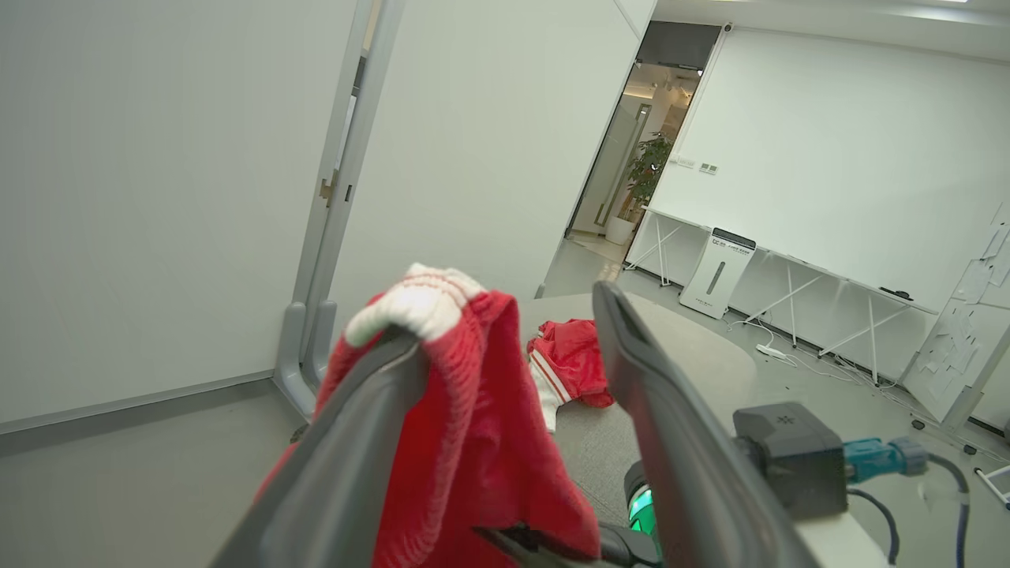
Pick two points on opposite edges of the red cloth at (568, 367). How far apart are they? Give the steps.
Real size ≈ 11.1 cm
Endpoints: (557, 323), (576, 398)
Apparent size = √((576 - 557)² + (398 - 323)²) = 77 px
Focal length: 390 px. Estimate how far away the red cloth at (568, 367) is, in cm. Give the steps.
Distance from the camera = focal length × real size / apparent size = 390 × 11.1 / 77 = 56.2 cm
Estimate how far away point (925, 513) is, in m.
1.232
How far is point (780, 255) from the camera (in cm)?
326.3
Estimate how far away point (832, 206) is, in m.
3.059
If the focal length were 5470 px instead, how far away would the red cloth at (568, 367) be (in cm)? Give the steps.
Distance from the camera = focal length × real size / apparent size = 5470 × 11.1 / 77 = 788.5 cm
